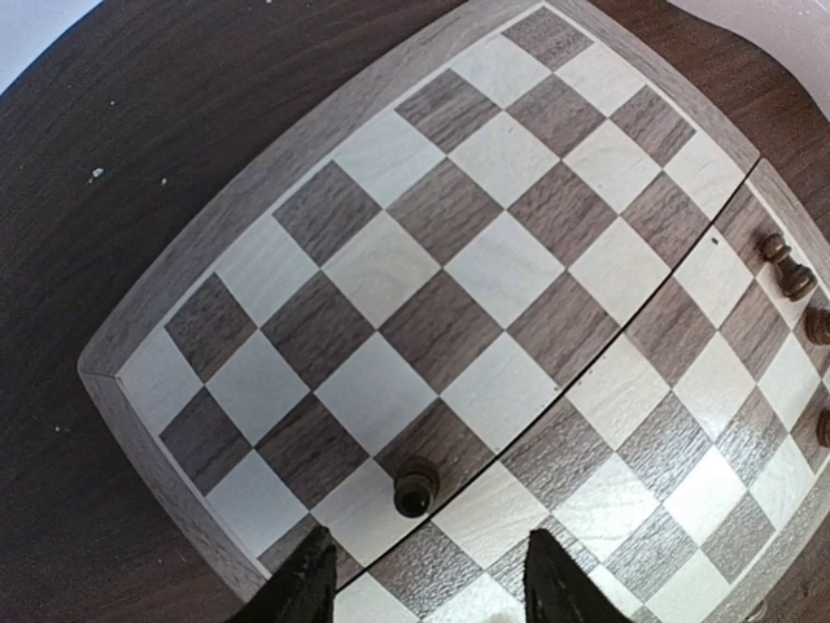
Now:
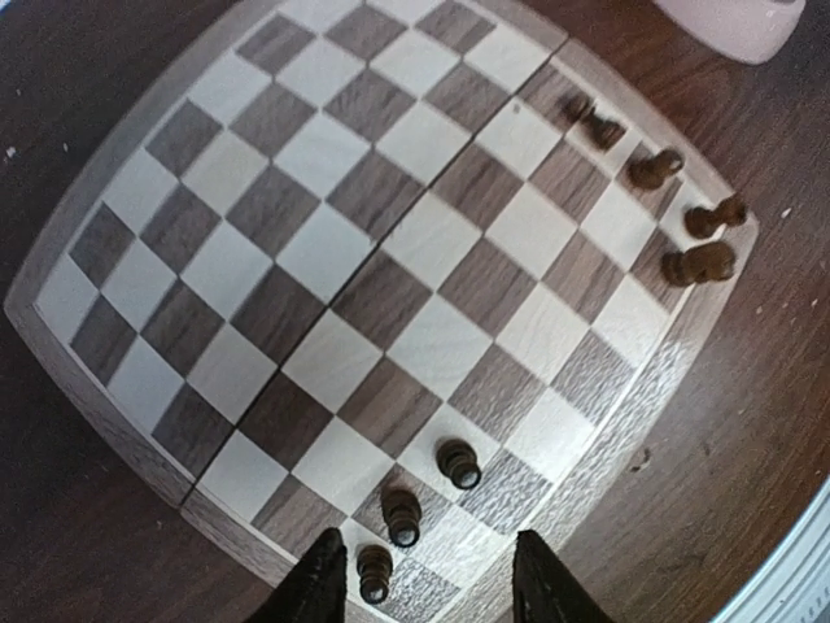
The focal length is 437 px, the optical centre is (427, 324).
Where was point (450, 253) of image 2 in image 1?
[636, 409]
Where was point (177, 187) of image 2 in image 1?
[315, 276]
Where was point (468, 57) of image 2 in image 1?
[668, 168]
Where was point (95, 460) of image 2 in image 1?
[172, 548]
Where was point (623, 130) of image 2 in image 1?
[814, 282]
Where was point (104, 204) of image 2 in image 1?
[215, 276]
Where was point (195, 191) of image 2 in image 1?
[339, 286]
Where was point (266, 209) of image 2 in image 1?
[433, 329]
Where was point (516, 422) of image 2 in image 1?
[662, 582]
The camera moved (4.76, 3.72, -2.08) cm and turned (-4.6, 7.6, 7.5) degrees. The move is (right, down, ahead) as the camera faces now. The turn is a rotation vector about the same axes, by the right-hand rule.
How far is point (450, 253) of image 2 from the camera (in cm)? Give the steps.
Same point in image 1: (636, 409)
Lens distortion: too large to triangulate
Depth ≈ 17.0 cm
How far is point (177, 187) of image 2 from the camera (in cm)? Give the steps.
Same point in image 1: (315, 276)
Lens distortion: too large to triangulate
Depth ≈ 16.2 cm
